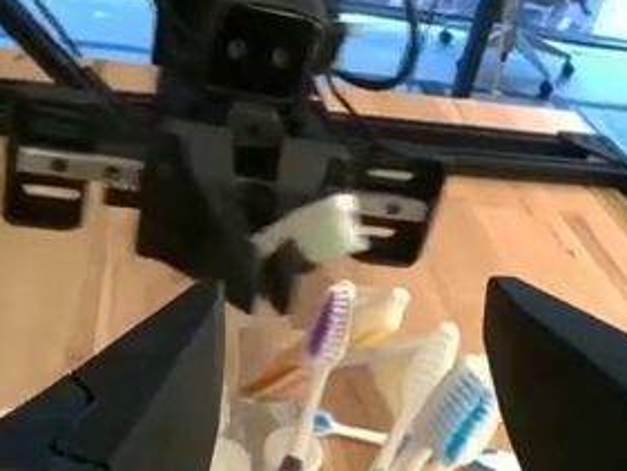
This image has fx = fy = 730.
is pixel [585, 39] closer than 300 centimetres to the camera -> nope
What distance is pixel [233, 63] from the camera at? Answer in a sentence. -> The camera depth at pixel [233, 63] is 29.0 centimetres.
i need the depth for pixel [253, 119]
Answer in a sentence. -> Pixel [253, 119] appears at a camera distance of 29.0 centimetres.
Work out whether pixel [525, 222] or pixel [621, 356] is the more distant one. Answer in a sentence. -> Of pixel [525, 222] and pixel [621, 356], the more remote from the camera is pixel [525, 222].
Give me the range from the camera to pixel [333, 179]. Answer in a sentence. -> Along the camera's viewing axis, pixel [333, 179] is 28.8 centimetres out.
